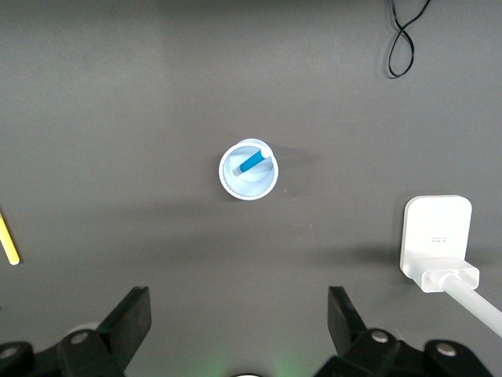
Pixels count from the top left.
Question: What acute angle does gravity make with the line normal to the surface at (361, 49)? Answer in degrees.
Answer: 0

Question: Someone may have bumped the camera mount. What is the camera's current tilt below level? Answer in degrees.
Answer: 76

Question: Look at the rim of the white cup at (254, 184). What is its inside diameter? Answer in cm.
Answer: 8

